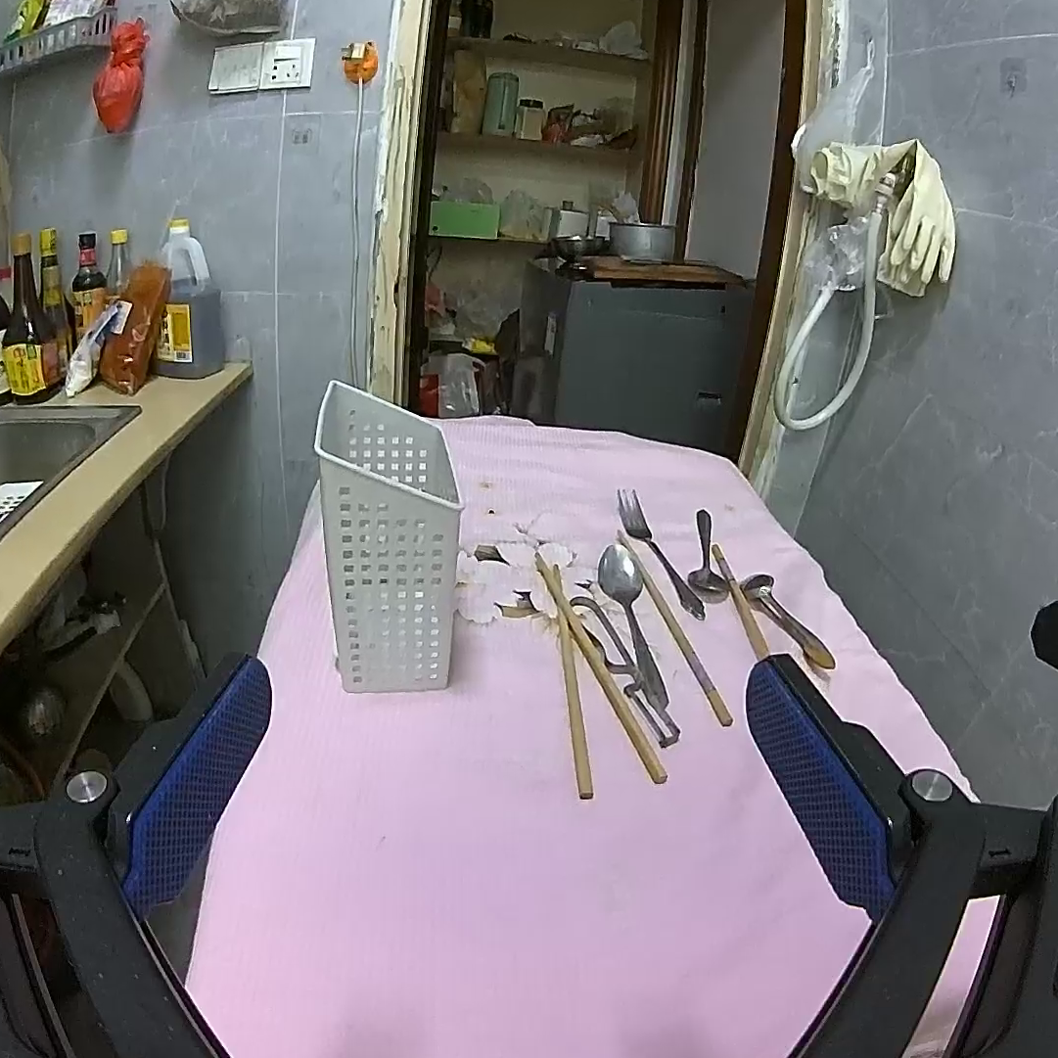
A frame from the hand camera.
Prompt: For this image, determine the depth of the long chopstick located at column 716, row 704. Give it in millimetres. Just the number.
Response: 372

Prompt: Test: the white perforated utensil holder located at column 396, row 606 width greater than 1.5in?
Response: yes

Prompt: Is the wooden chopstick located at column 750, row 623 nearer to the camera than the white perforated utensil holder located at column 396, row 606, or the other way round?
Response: white perforated utensil holder

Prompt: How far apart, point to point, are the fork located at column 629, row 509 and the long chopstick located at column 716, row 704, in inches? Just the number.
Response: 10.4

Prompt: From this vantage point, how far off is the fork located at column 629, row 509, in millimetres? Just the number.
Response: 603

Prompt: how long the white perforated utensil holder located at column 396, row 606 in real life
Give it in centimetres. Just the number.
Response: 18.9

